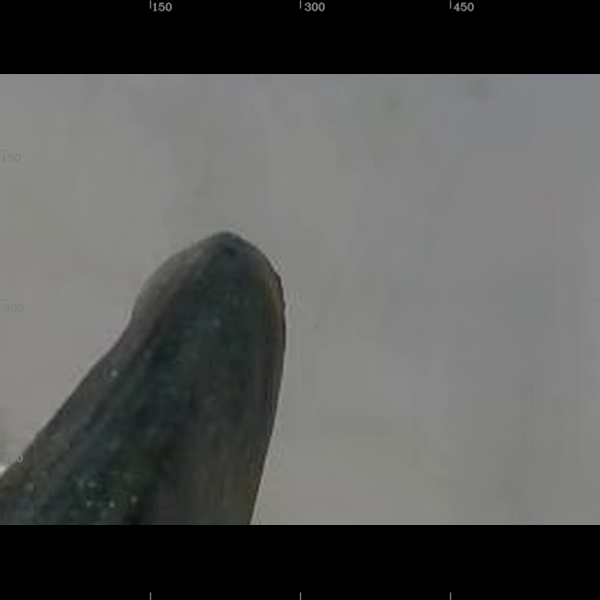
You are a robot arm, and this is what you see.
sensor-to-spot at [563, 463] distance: 85.8 centimetres
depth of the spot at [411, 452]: 93.2 centimetres
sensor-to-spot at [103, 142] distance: 93.4 centimetres
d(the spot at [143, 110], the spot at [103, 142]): 6.0 centimetres
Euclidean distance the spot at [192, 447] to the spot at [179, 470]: 0.3 centimetres
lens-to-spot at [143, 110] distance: 90.2 centimetres
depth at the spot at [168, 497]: 6.8 centimetres
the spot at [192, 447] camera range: 7.3 centimetres
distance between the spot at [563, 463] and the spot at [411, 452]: 16.0 centimetres
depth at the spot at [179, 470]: 7.0 centimetres
